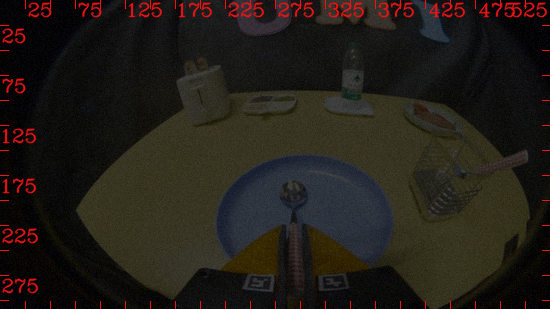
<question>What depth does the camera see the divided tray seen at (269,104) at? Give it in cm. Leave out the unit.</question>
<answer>53.4</answer>
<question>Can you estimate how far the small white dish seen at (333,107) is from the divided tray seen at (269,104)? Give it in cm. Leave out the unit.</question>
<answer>19.4</answer>
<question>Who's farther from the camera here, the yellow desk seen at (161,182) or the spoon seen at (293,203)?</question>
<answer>yellow desk</answer>
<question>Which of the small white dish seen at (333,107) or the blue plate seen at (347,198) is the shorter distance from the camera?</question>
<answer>blue plate</answer>
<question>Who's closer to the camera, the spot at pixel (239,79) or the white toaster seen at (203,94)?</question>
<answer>white toaster seen at (203,94)</answer>
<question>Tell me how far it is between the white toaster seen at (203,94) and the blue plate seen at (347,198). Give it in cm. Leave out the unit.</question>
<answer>45.2</answer>
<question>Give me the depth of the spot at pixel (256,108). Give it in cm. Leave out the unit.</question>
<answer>51.4</answer>
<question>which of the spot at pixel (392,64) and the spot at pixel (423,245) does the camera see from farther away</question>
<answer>spot at pixel (392,64)</answer>
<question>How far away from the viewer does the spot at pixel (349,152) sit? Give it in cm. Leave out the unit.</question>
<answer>31.5</answer>
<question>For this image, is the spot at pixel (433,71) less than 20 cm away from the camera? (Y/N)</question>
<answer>N.</answer>
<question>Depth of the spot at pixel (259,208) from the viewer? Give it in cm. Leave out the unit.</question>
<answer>22.5</answer>
